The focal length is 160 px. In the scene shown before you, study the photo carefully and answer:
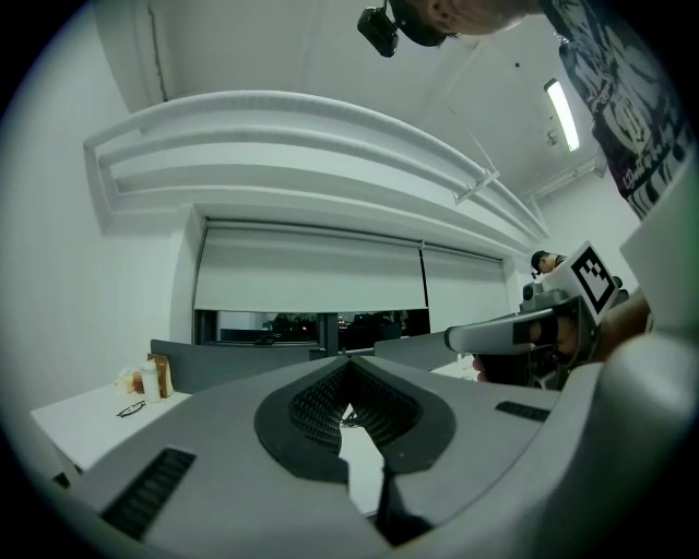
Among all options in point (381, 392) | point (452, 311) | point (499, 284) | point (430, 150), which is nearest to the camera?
point (381, 392)

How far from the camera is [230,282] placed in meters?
0.917

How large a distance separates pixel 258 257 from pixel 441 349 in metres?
1.359

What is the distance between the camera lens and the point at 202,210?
0.810 meters

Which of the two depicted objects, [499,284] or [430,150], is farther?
[499,284]

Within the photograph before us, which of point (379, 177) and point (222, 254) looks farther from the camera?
point (379, 177)

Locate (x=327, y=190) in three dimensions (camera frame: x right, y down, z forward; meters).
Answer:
(-0.141, -0.594, 1.029)

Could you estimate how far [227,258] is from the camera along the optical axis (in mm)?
937

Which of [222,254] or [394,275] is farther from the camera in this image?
[394,275]

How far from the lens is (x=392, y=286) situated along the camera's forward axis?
4.167ft

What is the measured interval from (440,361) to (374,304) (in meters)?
0.612

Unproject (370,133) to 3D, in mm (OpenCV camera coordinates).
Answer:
(126, -806, 737)

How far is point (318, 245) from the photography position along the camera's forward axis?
1.151m

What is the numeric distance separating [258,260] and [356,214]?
71.6 centimetres

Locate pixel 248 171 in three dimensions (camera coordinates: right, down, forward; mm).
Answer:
(-606, -650, 811)

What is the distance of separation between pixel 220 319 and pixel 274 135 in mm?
1204

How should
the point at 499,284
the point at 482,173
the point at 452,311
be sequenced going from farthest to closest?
1. the point at 499,284
2. the point at 452,311
3. the point at 482,173

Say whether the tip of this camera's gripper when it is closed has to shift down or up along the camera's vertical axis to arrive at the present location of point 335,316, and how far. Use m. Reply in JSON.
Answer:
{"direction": "down", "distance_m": 0.206}

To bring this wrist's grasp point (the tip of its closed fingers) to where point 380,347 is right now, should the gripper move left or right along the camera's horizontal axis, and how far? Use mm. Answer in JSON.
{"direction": "right", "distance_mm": 164}

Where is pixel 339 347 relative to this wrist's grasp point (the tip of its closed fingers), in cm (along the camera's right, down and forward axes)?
(-7.0, 42.8, 97.8)

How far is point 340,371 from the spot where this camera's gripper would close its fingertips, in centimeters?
2.1

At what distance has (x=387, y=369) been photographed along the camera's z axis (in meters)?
0.089

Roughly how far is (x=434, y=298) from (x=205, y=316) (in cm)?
178.4

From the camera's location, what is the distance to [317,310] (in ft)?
3.463

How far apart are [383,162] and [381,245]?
63.6 centimetres

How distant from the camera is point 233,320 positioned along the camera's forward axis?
1.018m

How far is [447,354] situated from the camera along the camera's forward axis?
37.99 inches
